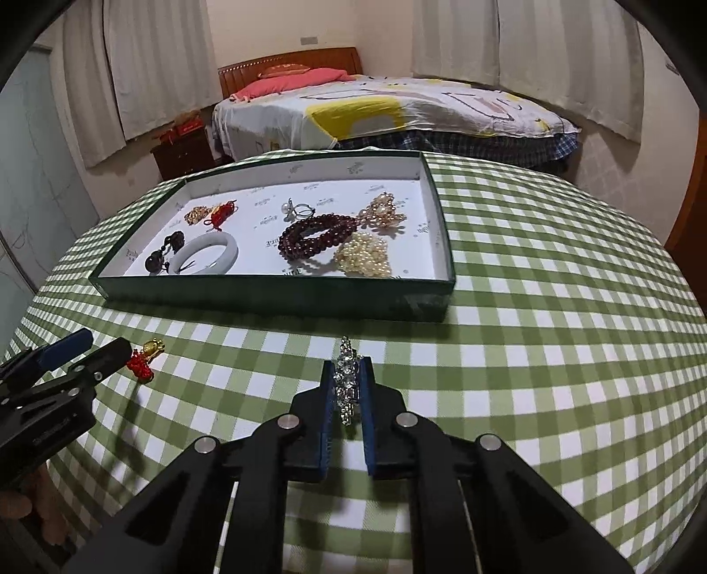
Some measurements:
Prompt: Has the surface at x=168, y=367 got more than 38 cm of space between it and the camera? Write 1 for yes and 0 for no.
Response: 0

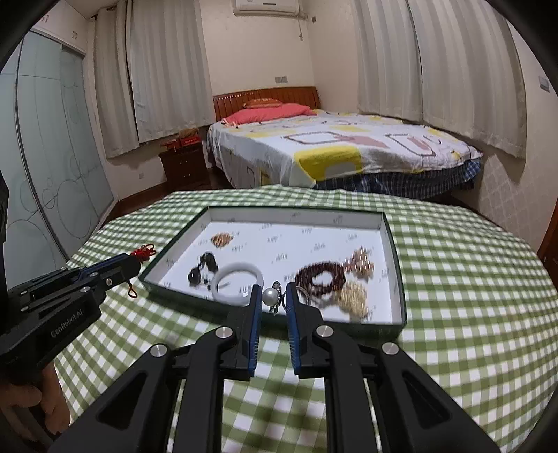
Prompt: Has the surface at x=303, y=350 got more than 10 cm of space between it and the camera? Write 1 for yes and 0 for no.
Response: 0

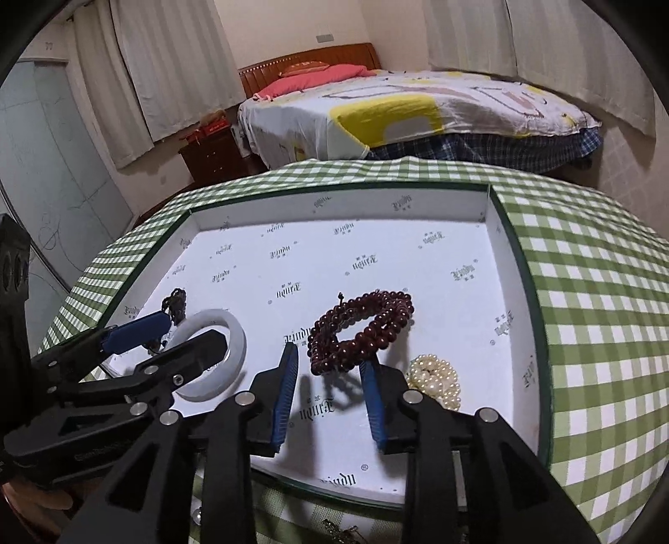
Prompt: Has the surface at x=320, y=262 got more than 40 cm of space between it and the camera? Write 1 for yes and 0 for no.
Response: 0

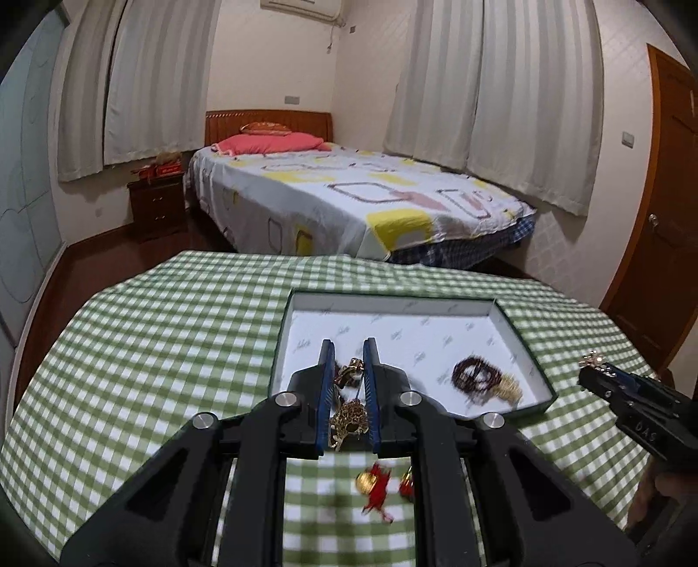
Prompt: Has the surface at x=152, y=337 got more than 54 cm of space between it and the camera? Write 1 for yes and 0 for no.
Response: 0

